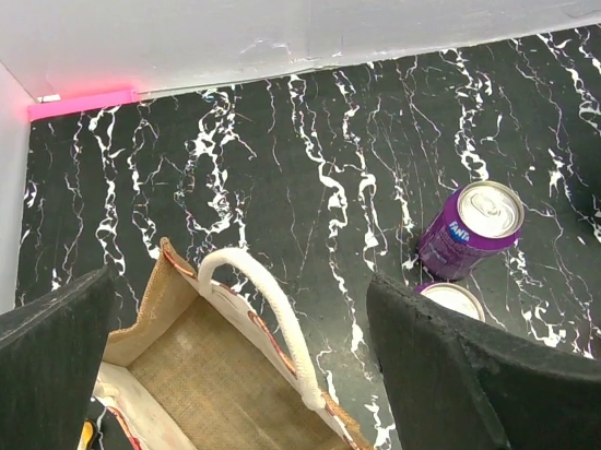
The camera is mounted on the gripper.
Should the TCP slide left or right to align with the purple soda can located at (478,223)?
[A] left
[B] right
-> B
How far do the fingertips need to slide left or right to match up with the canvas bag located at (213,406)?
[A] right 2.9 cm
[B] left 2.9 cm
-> B
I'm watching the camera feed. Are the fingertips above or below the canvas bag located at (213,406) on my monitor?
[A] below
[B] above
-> B
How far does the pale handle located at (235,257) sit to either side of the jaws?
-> Left 0.3 cm
